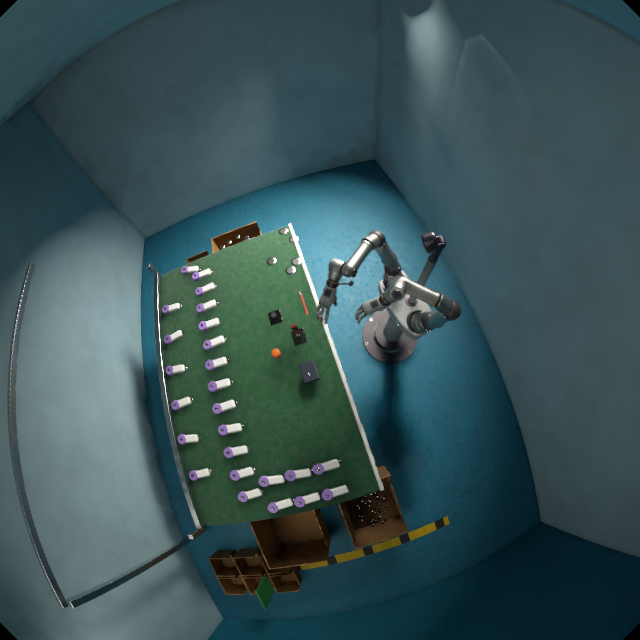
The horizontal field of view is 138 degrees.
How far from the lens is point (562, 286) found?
125.6cm

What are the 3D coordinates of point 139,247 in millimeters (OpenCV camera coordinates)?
(-2652, -1065, 3178)

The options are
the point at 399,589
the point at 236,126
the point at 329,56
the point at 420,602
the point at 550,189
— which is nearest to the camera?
the point at 550,189

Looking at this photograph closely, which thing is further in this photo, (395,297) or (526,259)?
(526,259)

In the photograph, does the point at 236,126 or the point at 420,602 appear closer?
the point at 420,602

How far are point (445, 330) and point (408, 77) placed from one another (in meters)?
2.667

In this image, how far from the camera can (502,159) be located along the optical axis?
4.450 ft

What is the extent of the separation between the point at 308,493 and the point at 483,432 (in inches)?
70.63

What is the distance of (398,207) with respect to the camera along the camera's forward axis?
308.4cm

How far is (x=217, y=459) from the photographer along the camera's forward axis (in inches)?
59.98

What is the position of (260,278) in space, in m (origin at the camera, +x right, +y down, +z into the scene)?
(-0.452, -0.315, 1.968)

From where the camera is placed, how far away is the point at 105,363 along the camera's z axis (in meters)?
2.001

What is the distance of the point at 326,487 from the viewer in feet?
4.652

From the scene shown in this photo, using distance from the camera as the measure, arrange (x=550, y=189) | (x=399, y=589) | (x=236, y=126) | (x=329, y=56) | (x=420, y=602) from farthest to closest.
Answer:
(x=236, y=126), (x=329, y=56), (x=399, y=589), (x=420, y=602), (x=550, y=189)

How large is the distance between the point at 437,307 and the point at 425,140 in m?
2.117

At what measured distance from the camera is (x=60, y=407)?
127.3cm

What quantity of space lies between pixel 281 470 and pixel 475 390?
76.58 inches

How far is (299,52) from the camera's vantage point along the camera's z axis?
175.3cm

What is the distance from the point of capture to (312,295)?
73.92 inches

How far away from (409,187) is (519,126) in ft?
6.241

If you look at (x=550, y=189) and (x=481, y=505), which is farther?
(x=481, y=505)

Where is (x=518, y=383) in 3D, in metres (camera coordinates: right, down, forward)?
(1.894, 0.606, 1.992)

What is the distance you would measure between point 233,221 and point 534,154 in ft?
10.958
